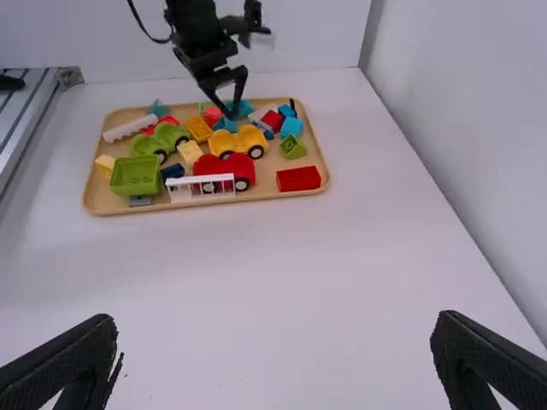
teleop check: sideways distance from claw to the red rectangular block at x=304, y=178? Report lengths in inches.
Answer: 1.7 inches right
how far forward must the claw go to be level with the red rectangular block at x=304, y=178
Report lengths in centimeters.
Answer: 41.6 centimeters
